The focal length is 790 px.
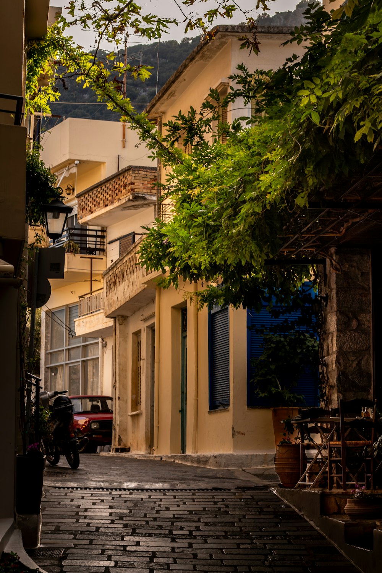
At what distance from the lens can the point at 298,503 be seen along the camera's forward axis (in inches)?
364

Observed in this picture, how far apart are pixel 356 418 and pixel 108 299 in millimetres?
14900

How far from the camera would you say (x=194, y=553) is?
7.37m

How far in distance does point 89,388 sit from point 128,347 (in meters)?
10.1

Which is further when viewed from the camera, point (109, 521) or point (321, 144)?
point (109, 521)

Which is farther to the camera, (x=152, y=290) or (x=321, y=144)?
(x=152, y=290)

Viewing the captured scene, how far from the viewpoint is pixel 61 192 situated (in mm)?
10602

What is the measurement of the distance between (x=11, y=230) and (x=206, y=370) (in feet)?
28.2

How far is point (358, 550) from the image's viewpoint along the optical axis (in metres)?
7.23

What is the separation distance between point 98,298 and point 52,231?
754 inches

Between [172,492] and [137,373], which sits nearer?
[172,492]

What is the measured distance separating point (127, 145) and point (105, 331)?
8.66 meters

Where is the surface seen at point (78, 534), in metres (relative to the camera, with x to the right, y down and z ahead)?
(-1.11, 2.45, 7.81)

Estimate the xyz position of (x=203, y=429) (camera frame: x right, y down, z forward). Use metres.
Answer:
(0.25, 2.84, 15.69)

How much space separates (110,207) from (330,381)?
61.4ft

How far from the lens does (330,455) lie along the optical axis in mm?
8664

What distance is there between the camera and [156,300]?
19.2m

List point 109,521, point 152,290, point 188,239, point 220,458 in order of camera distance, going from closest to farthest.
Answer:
point 109,521 < point 188,239 < point 220,458 < point 152,290

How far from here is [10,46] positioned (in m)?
8.76

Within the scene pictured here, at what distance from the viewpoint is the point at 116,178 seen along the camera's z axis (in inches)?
1099

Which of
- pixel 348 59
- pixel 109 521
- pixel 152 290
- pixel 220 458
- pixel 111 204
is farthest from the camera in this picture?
pixel 111 204

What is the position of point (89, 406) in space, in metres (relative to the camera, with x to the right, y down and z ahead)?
(-3.41, 4.01, 26.44)

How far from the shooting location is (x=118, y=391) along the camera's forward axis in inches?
904
